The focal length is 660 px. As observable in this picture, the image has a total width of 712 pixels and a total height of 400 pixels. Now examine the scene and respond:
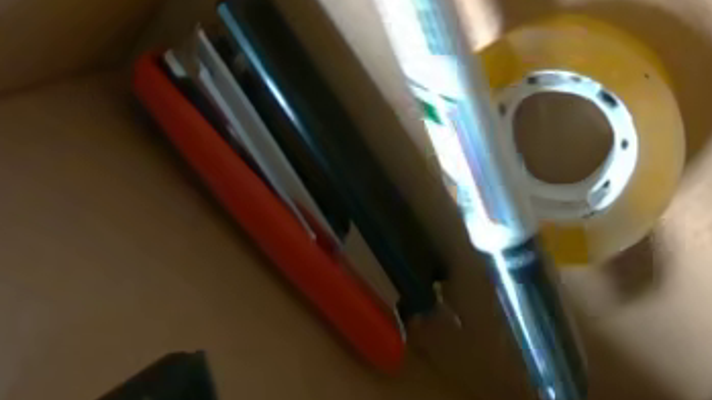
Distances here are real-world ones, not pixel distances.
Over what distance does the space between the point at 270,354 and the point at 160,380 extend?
9.2 centimetres

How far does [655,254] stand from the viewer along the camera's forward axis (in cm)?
16.1

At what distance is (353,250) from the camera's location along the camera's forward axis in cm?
18.2

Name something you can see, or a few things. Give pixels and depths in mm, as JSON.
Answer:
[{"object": "silver-white pen", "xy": [441, 103], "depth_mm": 134}, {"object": "yellowish tape roll", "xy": [604, 143], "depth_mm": 155}]

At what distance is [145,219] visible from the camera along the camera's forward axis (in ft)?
0.589

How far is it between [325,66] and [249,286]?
0.063 meters

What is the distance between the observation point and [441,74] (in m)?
0.132

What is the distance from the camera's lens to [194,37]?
0.183 metres

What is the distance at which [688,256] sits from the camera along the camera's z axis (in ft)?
0.519

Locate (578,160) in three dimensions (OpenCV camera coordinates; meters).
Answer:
(0.056, -0.010, 0.159)

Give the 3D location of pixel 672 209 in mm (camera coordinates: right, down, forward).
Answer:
(78, 3, 155)

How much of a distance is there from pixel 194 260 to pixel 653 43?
0.127 metres

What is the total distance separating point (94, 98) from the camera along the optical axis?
0.189 meters

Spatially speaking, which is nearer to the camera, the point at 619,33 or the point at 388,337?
the point at 619,33

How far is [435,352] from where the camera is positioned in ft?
0.655

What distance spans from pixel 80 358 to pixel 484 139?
9.6 cm

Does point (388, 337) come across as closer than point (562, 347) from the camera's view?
No
